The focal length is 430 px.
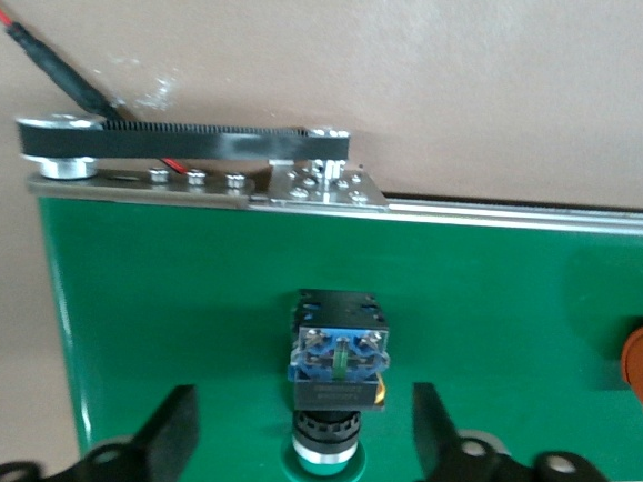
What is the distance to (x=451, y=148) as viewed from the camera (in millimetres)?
231

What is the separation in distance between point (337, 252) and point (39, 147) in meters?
0.113

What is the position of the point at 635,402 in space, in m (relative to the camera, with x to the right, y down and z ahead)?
(0.160, 0.082, 0.213)

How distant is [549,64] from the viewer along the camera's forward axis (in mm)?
217

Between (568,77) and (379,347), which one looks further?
(568,77)

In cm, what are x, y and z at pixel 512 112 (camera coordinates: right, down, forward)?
(10.2, -6.9, 22.6)

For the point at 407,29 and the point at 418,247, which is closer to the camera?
the point at 418,247

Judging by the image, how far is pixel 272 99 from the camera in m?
0.215

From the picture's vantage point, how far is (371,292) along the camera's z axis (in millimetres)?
180

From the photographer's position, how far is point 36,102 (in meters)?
0.208

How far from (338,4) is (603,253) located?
164mm

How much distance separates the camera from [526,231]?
6.86 inches

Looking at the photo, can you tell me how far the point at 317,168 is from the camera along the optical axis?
19.0 cm

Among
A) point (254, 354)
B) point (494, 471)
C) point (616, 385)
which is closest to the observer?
point (494, 471)

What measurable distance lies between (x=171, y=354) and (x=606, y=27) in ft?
0.865

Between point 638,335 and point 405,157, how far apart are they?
0.139 m

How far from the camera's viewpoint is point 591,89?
22.4 cm

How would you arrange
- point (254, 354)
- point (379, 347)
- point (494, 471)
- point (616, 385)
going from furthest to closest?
point (616, 385) → point (254, 354) → point (379, 347) → point (494, 471)

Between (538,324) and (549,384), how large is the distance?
0.037m

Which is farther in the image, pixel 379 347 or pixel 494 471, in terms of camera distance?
pixel 379 347

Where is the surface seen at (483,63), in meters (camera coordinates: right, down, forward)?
(0.083, -0.090, 0.215)

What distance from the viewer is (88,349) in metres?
0.184

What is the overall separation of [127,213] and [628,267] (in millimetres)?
210
